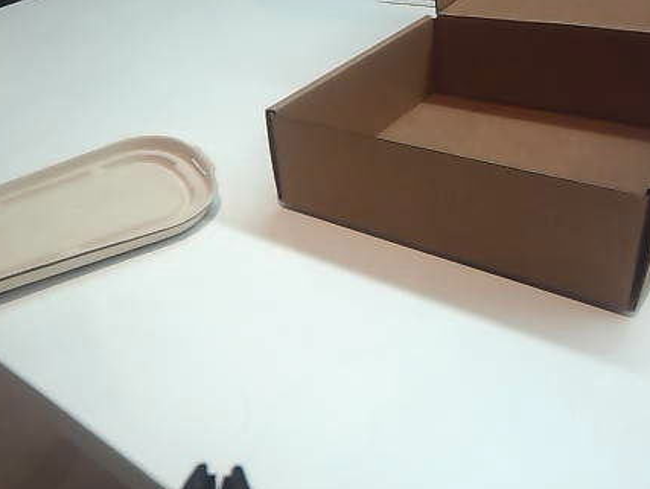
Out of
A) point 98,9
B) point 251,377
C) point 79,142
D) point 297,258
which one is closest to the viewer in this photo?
point 251,377

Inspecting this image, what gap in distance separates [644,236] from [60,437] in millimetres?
262

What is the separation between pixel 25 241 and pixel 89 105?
0.717 ft

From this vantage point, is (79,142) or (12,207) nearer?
(12,207)

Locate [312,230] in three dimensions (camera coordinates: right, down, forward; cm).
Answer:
(-0.7, -0.8, 39.5)

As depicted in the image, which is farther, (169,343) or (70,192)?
(70,192)

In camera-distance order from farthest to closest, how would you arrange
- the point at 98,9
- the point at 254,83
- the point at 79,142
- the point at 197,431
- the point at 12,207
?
the point at 98,9
the point at 254,83
the point at 79,142
the point at 12,207
the point at 197,431

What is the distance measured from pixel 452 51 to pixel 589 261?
0.238 m

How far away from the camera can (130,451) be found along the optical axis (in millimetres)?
275

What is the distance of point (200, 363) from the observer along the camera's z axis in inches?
12.38

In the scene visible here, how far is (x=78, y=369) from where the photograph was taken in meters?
0.318

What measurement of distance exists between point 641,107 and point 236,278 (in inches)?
10.98

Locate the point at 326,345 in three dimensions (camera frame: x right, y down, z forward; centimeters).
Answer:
(0.1, 4.6, 31.7)

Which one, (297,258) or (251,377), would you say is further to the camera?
(297,258)

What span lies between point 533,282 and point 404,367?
0.082m

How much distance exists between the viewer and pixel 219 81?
59.8 centimetres

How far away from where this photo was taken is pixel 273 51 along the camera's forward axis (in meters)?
0.647

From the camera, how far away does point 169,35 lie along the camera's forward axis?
2.350 ft

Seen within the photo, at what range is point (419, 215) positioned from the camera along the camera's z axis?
356mm

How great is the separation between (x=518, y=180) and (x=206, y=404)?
167 millimetres

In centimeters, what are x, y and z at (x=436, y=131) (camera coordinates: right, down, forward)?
(7.6, -7.7, 47.7)

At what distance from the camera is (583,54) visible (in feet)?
1.473

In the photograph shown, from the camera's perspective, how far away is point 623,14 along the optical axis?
455mm
